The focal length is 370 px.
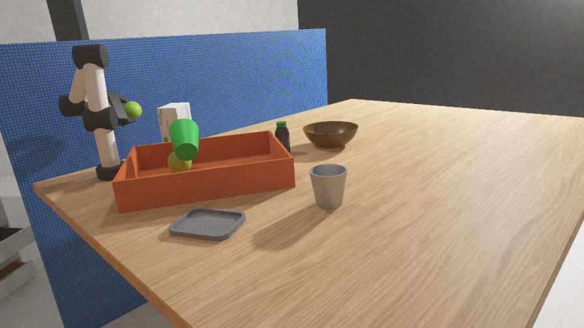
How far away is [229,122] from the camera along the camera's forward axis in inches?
67.39

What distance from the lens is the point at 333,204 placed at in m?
0.769

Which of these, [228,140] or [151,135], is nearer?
[228,140]

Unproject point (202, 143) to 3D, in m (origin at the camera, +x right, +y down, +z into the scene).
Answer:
(-0.267, -0.061, 1.108)

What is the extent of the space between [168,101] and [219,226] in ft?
2.980

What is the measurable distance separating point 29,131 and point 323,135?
36.26 inches

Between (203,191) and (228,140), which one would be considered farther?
(228,140)

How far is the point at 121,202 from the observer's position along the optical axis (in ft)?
2.660

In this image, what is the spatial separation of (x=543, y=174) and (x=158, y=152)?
1.009 metres

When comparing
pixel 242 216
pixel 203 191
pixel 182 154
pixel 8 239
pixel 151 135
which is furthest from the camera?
pixel 8 239

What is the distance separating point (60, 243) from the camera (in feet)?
4.238

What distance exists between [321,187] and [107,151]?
24.54 inches

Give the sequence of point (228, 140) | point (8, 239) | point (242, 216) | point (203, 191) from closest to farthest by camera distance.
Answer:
1. point (242, 216)
2. point (203, 191)
3. point (228, 140)
4. point (8, 239)

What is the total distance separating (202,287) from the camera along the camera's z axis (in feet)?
1.819

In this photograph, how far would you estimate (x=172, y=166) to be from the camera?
1.006 metres

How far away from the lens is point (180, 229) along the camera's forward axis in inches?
28.54

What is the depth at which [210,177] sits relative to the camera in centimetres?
84.2

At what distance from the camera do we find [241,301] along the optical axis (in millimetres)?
519

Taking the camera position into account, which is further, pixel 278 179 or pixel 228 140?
pixel 228 140

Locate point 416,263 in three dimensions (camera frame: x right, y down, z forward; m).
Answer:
(0.194, 0.154, 0.578)

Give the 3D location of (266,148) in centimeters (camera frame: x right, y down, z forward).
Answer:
(-8.0, -5.0, 115.9)

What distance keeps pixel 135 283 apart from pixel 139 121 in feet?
3.103

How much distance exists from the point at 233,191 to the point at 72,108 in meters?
0.557
